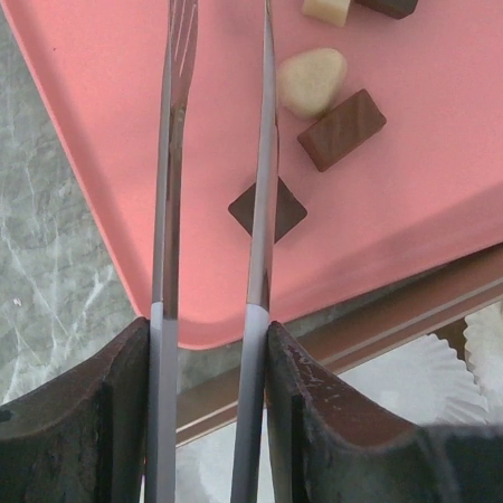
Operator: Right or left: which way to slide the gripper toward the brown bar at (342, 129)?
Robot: right
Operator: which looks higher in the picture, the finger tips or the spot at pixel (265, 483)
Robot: The finger tips
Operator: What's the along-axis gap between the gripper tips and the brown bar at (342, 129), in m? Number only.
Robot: 0.106
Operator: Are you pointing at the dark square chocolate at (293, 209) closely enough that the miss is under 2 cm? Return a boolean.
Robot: False
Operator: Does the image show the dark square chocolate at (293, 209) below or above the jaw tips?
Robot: Above
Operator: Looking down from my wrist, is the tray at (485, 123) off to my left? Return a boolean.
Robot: False
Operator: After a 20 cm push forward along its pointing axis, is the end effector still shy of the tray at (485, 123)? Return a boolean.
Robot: False
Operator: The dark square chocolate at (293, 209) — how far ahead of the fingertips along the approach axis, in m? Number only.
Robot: 0.080
